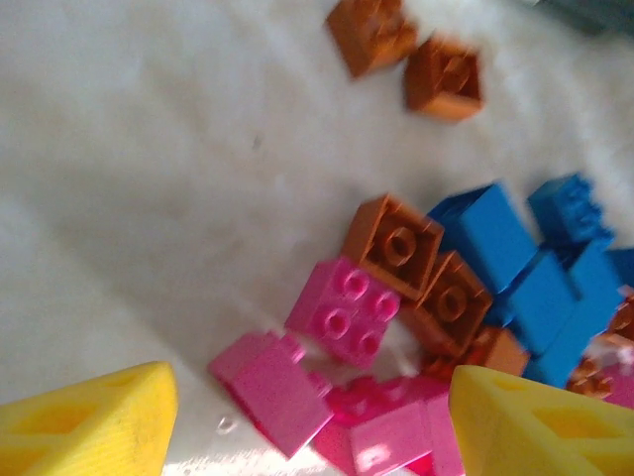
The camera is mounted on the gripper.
Rotate the picture so its right edge becomes the top. Is the blue brick at (485, 230) now below or above the magenta brick at (344, 307)? above
Moving your eyes upward from the bottom of the picture, which do you hit first: the magenta brick at (344, 307) or the blue brick at (485, 230)? the magenta brick
Scanning upward from the bottom edge of the image, which of the orange lego at (441, 81) or the blue brick at (485, 230) do you hit first? the blue brick
If the camera rolled a full turn around its lens axis, which side of the image would the orange lego at (441, 81) be on, left or right? right
If the photo were cut along a vertical line running between the orange lego at (441, 81) and the magenta brick at (344, 307), which piece would hold the orange lego at (441, 81), the left or right one? right
